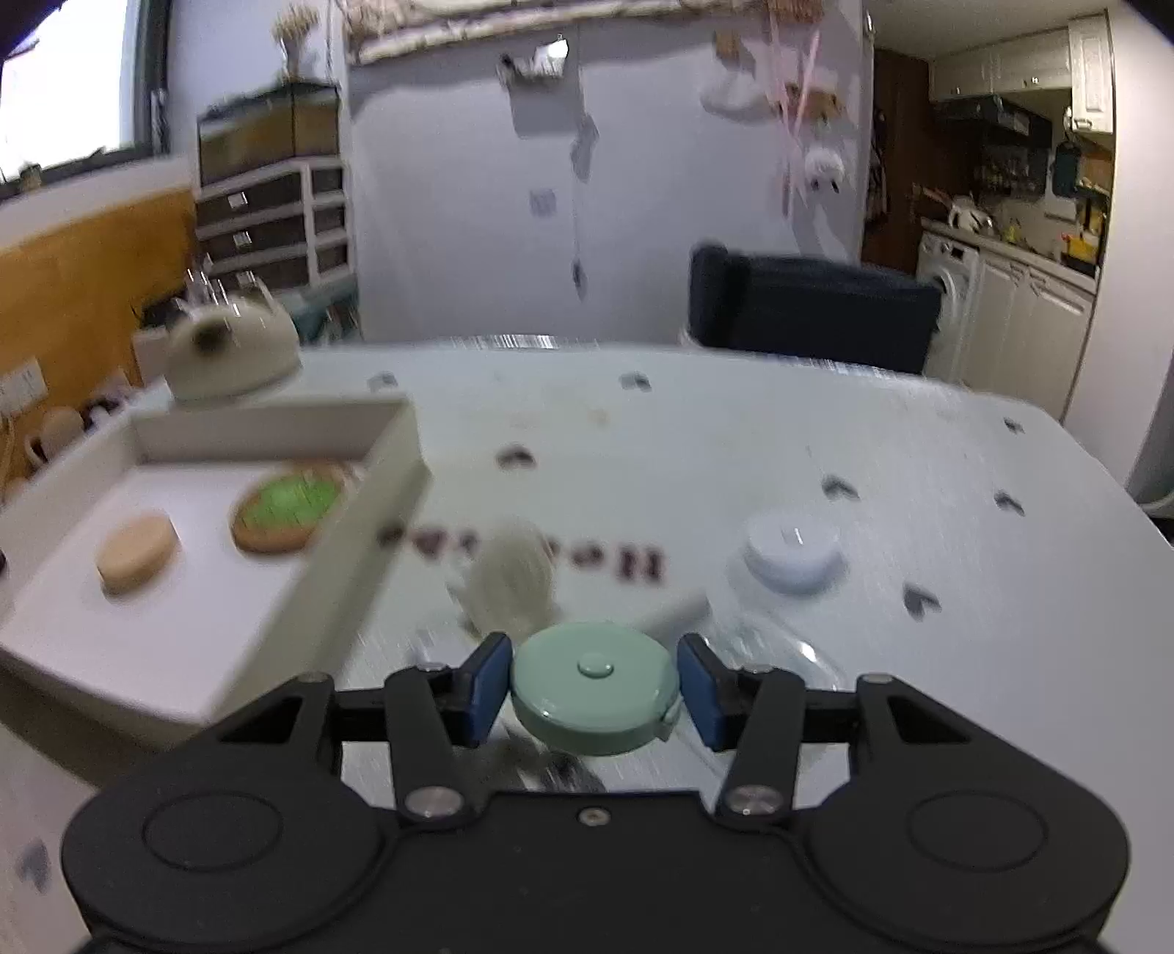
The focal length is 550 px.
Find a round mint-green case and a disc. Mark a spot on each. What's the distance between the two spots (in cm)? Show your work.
Round mint-green case: pixel (593, 686), depth ≈ 11.7 cm
Disc: pixel (138, 551), depth ≈ 26.1 cm
Difference across the image ≈ 29.9 cm
Depth difference = 26.1 − 11.7 = 14.4 cm
Straight-line distance = √(difference across the image² + depth difference²) = √(29.9² + 14.4²) = 33.2 cm
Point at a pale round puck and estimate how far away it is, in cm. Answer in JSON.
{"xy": [793, 551], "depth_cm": 28.3}
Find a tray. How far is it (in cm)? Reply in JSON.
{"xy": [366, 529], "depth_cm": 28.7}
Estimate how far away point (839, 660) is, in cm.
24.0
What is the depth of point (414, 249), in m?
1.119
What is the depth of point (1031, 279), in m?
1.505
